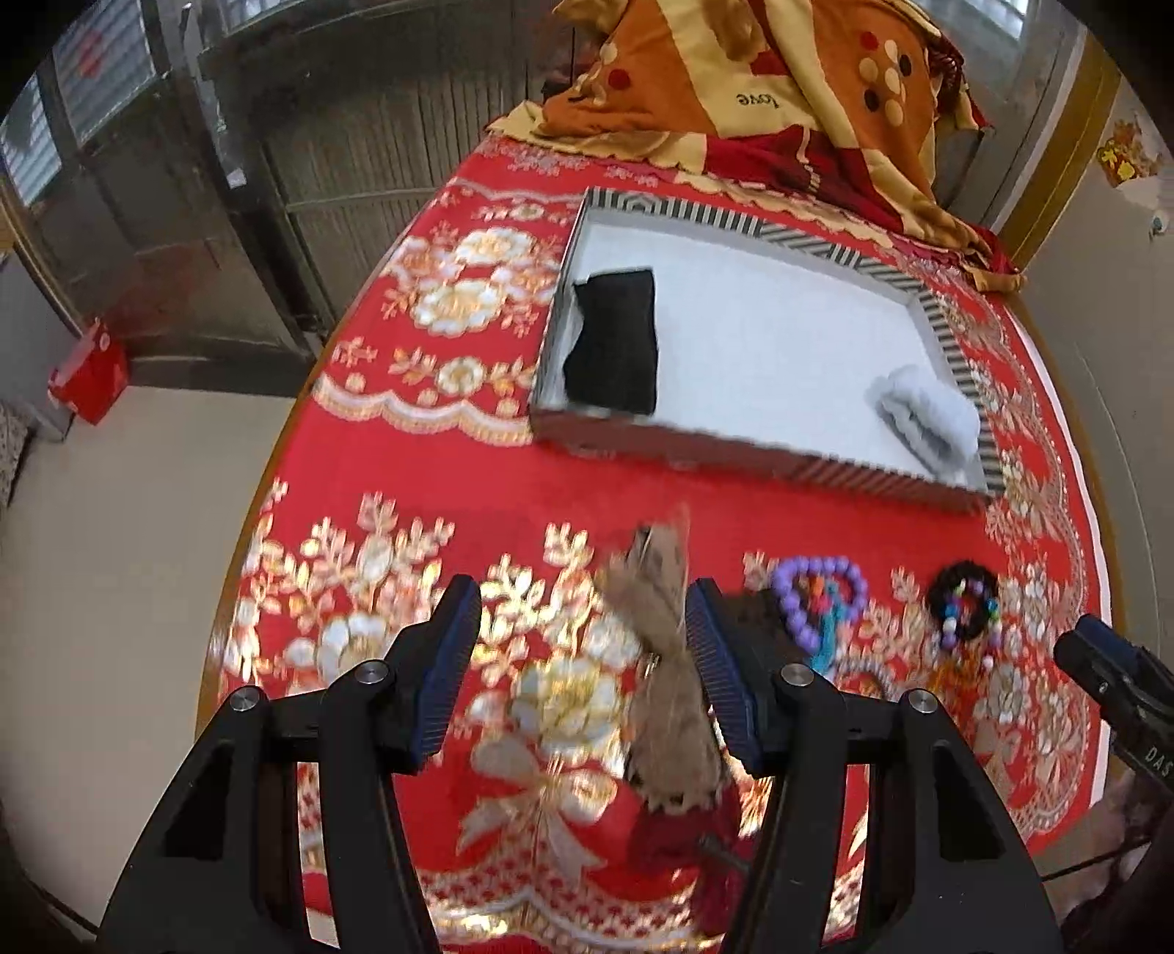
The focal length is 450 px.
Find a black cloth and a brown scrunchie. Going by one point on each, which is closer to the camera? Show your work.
Black cloth: pixel (609, 369), depth ≈ 23.7 cm
Brown scrunchie: pixel (674, 770), depth ≈ 15.1 cm
Depths: 15.1 < 23.7
Answer: brown scrunchie
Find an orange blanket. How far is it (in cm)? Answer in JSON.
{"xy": [739, 120], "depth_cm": 40.7}
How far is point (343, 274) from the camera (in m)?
0.990
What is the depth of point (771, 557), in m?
0.226
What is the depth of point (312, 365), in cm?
125.6
